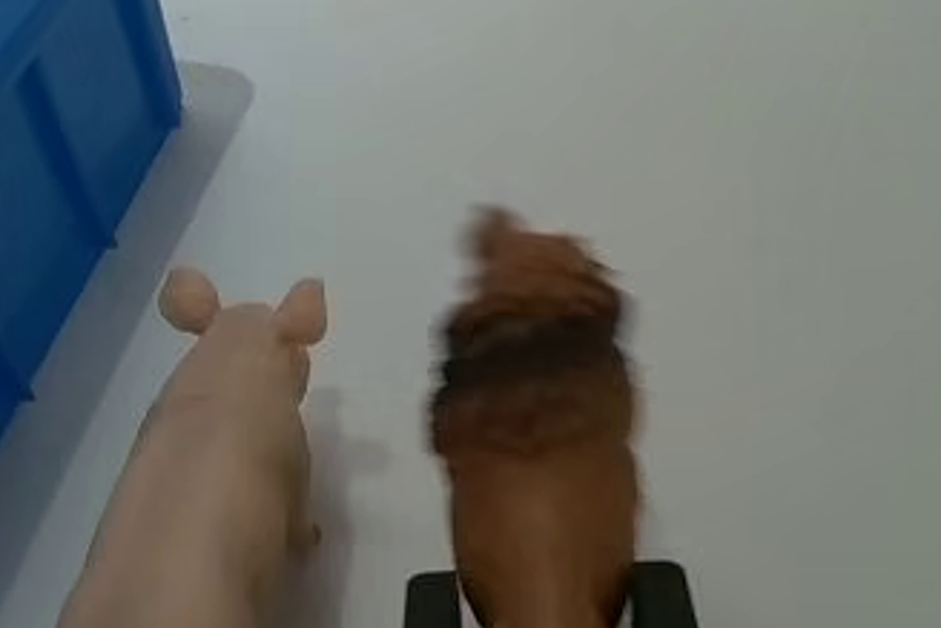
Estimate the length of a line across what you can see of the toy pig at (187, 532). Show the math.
True size: about 2.9 cm
Edges: (103, 512), (290, 557)
Apparent size = sqrt((290 - 103)^2 + (557 - 512)^2) = 192 px
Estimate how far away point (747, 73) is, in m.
0.32
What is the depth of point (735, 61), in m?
0.32
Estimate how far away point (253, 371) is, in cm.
18.8
